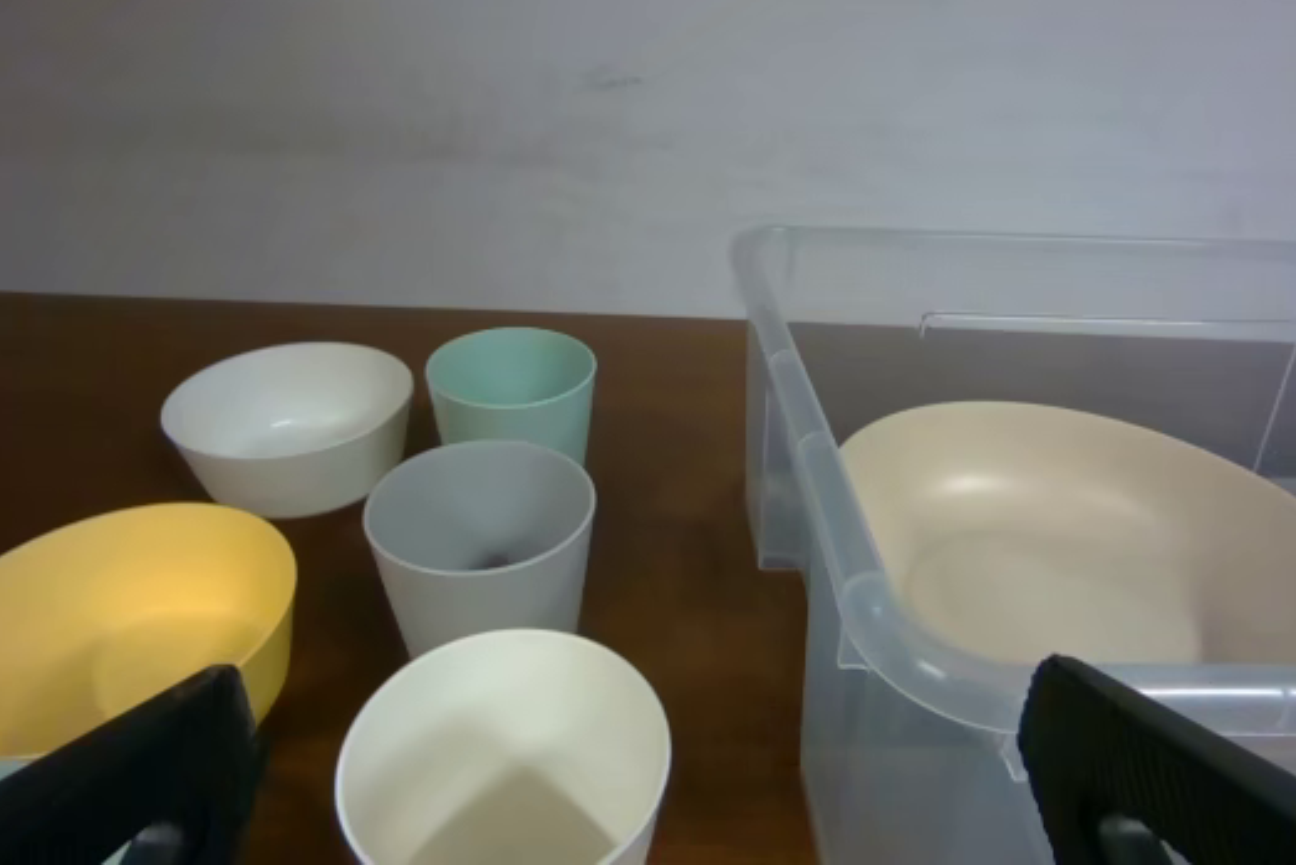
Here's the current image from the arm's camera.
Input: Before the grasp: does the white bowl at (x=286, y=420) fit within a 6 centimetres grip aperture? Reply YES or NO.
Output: NO.
